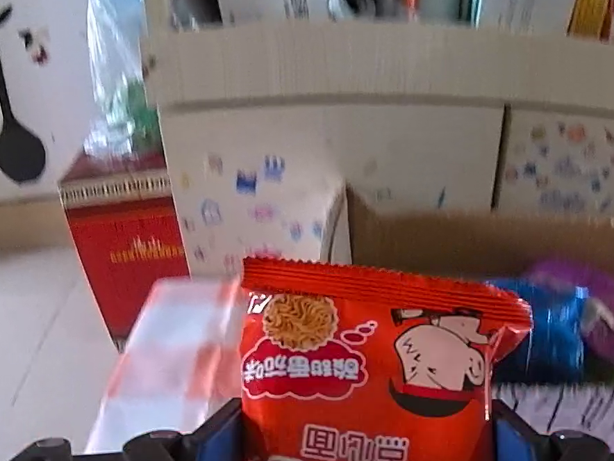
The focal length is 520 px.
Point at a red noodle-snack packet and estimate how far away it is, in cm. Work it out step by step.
Location: (375, 390)
Edges: (241, 406), (492, 433)
Apparent span = sqrt((492 - 241)^2 + (433 - 406)^2) = 252 px
Real span ≈ 6.6 cm
Distance = focal length * real span / apparent span = 520 * 6.6 / 252 = 13.6 cm
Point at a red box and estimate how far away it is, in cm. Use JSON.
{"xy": [125, 237], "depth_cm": 61.6}
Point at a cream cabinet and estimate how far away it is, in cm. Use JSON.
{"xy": [444, 77], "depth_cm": 35.1}
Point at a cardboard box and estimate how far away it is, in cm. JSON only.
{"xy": [444, 233], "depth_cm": 41.5}
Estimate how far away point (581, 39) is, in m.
0.335
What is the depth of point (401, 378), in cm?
13.4
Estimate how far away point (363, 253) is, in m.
0.426
